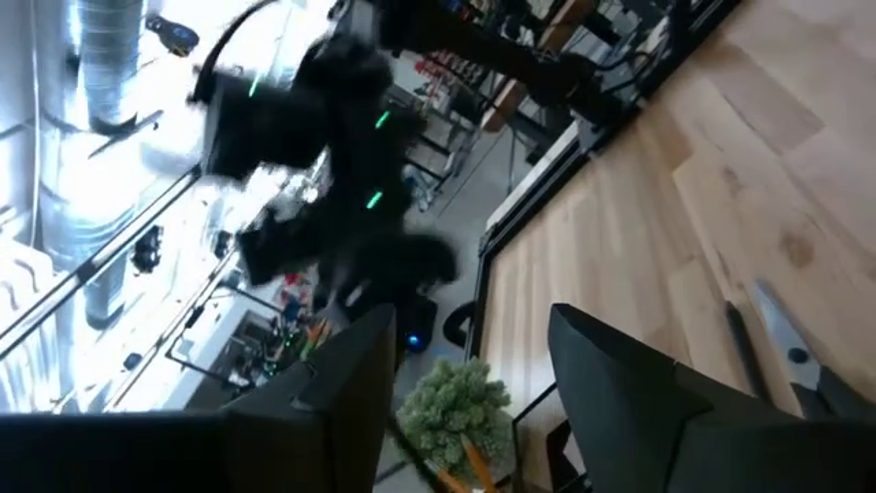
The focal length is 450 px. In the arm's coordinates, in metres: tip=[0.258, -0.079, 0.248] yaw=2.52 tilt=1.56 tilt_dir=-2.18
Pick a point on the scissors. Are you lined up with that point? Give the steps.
Scissors: at (828, 399)
Spot straight below the gripper: below the picture
Error right in the picture ≈ 0.017 m
Error up in the picture ≈ 0.126 m
Picture right, in the arm's axes = (cos(yaw), sin(yaw)) = (cos(2.52), sin(2.52)) = (-0.813, 0.582)
Picture up, in the arm's axes = (-sin(yaw), cos(yaw)) = (-0.582, -0.813)
Move = error right * picture right + error up * picture up = 0.017 * (-0.813, 0.582) + 0.126 * (-0.582, -0.813) = (-0.087, -0.093) m
Goal = tip + move = (0.258, -0.079) + (-0.087, -0.093) = (0.171, -0.172) m
Distance to move = sqrt((-0.087)^2 + (-0.093)^2) = 0.127 m
Lined up (within 0.02 m)? 0.127 >= 0.02, so no
